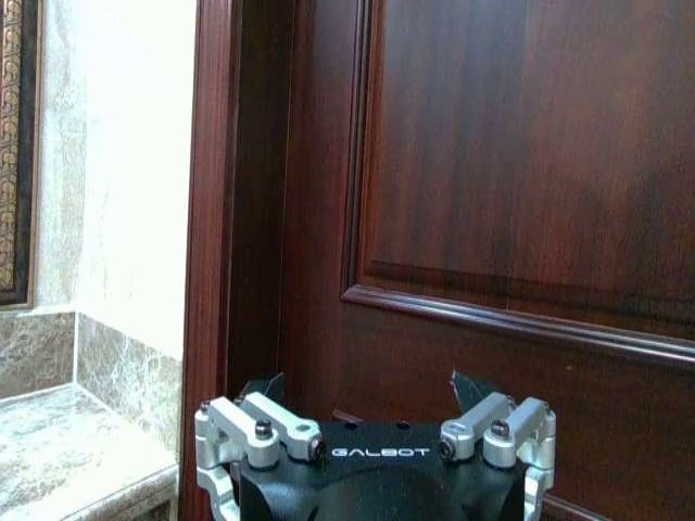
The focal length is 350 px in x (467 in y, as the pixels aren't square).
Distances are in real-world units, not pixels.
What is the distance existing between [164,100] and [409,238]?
1.448 feet

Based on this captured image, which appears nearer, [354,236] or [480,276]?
[480,276]

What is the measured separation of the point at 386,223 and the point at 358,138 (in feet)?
0.33

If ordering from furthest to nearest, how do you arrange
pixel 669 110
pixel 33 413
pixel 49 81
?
pixel 49 81 → pixel 33 413 → pixel 669 110

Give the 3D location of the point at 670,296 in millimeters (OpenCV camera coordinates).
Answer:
(289, 22, 319)

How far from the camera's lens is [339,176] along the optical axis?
50.8 centimetres

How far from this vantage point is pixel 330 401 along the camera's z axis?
0.51 meters

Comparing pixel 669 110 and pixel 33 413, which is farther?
pixel 33 413

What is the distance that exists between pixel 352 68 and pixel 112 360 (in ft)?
1.84

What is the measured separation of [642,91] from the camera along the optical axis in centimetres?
32.9

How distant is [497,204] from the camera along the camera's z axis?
0.40 metres

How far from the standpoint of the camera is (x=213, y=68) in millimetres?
480

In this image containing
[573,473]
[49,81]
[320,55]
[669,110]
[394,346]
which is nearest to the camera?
[669,110]

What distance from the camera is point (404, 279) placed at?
18.01 inches

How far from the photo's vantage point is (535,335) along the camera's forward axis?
1.217 feet

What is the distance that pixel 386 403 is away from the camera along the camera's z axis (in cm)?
46.6

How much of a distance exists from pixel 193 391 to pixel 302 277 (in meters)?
0.20

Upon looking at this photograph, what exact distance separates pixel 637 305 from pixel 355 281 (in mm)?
312

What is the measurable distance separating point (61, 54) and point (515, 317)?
865mm

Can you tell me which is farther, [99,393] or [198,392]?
[99,393]

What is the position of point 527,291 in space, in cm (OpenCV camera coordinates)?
(19.0, 2.2, 38.1)

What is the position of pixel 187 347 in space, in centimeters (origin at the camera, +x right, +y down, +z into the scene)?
(-23.5, 8.9, 50.5)

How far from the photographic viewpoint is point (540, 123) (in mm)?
374
